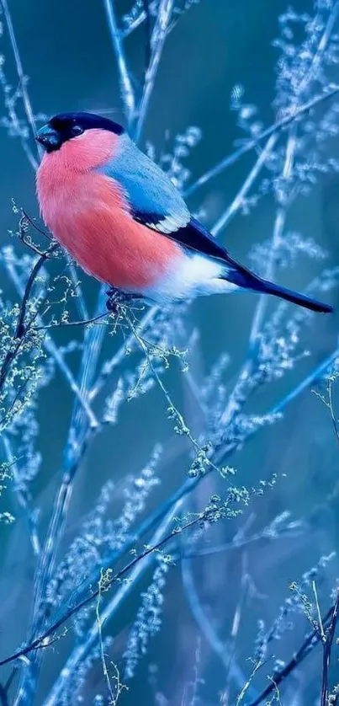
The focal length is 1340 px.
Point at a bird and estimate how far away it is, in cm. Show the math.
Location: (132, 218)
Endpoints: (36, 137), (329, 312)
Apparent span = sqrt((329 - 36)^2 + (312 - 137)^2) = 341 px
True span ≈ 15.0 cm
Distance from the camera = focal length * true span / apparent span = 1340 * 15.0 / 341 = 58.9 cm
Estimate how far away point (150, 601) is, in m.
0.609
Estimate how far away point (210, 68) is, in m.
0.643
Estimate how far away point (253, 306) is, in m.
0.647
